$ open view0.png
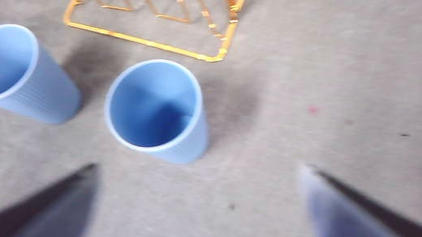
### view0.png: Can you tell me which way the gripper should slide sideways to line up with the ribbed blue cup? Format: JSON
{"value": "left"}

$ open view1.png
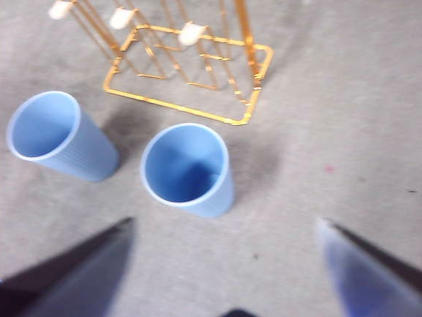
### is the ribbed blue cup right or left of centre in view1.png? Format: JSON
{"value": "left"}

